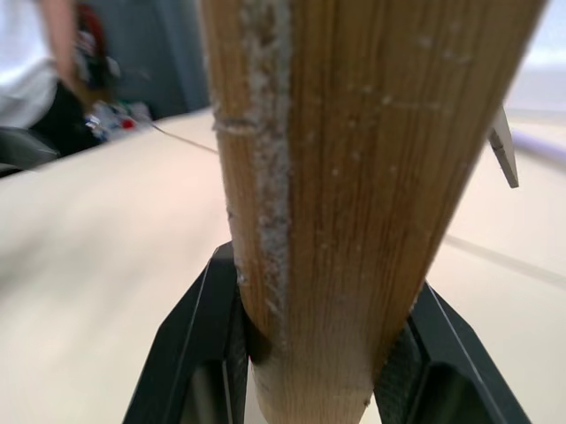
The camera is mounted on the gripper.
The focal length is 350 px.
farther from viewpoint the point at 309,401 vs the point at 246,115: The point at 309,401
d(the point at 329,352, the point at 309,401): 0.8 inches
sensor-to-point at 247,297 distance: 2.4 inches
